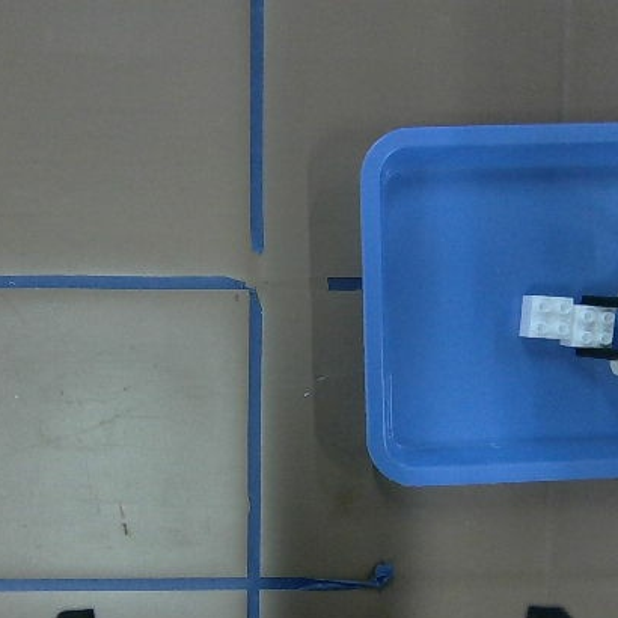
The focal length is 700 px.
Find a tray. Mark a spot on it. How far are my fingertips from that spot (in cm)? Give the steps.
Where the fingertips would meet: pixel (314, 614), depth ~ 16.0 cm
Tray: pixel (486, 217), depth ~ 54.3 cm
Ahead = object depth - fingertip depth = 54.3 - 16.0 = 38.3 cm
Right of the fingertips ~ 16.2 cm
Down from the fingertips ~ -17.0 cm
Straight-line distance = sqrt(ahead**2 + right**2 + down**2) = sqrt(38.3**2 + 16.2**2 + (-17.0)**2) = 44.9 cm
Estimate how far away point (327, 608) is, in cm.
56.1
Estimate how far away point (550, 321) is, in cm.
52.9
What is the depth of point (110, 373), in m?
0.546
